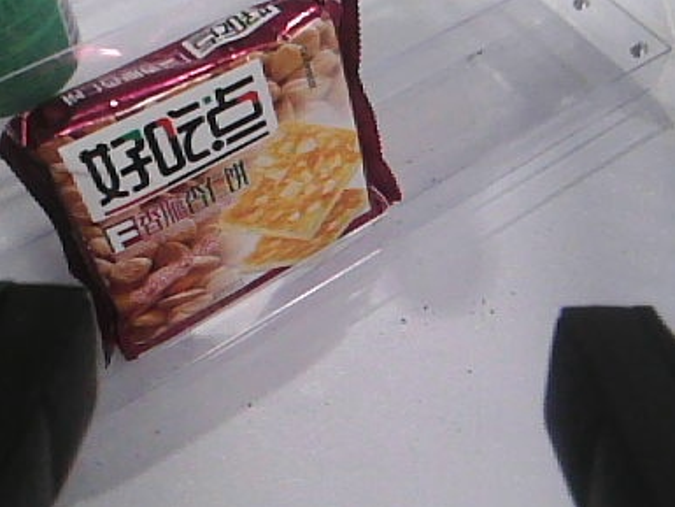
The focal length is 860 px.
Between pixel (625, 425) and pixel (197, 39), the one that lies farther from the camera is pixel (197, 39).
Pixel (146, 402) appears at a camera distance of 0.381 metres.
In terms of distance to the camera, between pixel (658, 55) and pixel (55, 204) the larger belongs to pixel (658, 55).
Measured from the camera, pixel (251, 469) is 0.367 metres away.
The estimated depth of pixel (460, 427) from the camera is 0.375 metres.
